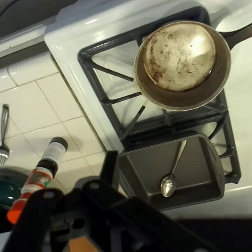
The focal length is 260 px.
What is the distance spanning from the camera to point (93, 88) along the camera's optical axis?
0.562m

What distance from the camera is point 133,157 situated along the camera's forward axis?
0.641 metres

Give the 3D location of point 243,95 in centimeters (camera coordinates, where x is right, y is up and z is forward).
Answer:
(25.9, 6.8, 55.1)

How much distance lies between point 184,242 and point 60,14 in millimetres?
554

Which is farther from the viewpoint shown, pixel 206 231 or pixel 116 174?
pixel 116 174

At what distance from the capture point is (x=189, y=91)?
0.506 meters

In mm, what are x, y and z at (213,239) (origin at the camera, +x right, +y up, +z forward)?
(29, -37, 83)

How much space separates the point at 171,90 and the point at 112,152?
1.279 ft

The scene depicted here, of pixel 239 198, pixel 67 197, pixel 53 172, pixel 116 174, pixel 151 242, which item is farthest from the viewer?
pixel 239 198

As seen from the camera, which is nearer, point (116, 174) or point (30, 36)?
point (116, 174)

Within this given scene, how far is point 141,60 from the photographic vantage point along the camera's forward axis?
0.461 metres

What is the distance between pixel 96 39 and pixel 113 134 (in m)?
0.227

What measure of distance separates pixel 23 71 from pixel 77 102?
126 millimetres

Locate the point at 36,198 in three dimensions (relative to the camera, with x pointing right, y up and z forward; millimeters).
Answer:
(-36, -29, 106)

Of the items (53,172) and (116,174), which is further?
(53,172)

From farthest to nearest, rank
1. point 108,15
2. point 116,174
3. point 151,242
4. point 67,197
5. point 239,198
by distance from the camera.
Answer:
point 239,198
point 108,15
point 116,174
point 67,197
point 151,242

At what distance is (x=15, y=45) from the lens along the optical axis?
1.901ft

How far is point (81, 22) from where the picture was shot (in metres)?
0.487

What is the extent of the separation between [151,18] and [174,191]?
17.52 inches

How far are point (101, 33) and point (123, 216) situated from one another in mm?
461

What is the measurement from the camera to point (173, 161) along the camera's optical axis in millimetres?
640

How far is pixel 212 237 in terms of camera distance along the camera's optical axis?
0.084 m

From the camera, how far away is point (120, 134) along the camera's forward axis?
61.6cm
